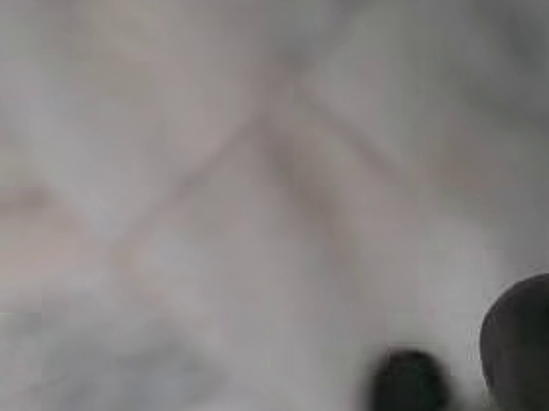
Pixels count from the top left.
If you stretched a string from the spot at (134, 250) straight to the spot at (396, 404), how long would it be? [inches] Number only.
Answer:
8.8
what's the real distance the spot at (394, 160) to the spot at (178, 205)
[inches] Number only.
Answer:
6.6
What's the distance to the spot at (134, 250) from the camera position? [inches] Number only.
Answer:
23.9
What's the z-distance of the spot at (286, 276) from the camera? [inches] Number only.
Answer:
23.8
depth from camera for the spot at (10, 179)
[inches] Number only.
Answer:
24.6
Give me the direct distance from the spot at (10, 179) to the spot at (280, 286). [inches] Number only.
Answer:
9.0
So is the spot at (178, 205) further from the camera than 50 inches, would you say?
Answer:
no
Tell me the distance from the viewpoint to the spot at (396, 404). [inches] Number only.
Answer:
22.7
